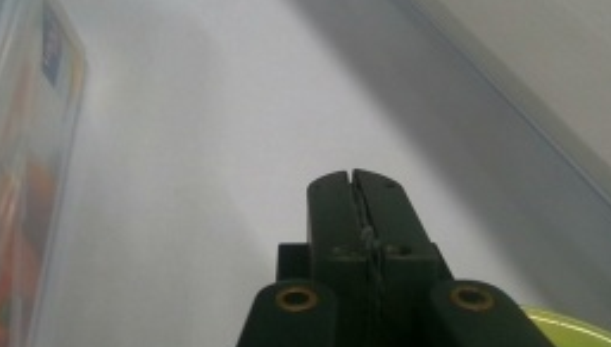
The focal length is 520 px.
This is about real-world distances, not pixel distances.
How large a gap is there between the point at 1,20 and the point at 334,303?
116mm

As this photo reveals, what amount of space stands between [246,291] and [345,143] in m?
0.06

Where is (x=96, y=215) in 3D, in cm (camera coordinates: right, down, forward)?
(-7.1, 1.4, 17.4)

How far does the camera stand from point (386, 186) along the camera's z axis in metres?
0.11

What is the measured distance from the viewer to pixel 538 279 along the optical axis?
16.2 centimetres

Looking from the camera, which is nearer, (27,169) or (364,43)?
(27,169)

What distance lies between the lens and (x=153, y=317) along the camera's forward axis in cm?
15.8

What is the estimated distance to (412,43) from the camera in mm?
205

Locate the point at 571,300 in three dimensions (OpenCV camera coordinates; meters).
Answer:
(0.083, 0.040, 0.159)

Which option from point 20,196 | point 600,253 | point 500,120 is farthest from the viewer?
point 500,120

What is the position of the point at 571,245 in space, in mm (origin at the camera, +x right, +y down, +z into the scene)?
(87, 24, 167)

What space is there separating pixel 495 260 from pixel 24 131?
0.15 m

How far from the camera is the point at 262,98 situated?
194 millimetres

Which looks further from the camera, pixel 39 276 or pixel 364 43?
pixel 364 43

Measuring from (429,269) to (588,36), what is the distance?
15.0 cm

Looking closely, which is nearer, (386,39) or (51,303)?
(51,303)

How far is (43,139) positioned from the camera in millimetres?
162

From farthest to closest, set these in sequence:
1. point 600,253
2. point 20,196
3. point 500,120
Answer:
point 500,120
point 600,253
point 20,196

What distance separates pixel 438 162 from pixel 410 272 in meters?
0.11

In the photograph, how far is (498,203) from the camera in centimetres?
17.4

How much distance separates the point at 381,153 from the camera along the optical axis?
18.4 cm

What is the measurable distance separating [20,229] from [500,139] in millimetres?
158

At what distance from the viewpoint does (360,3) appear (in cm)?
21.5
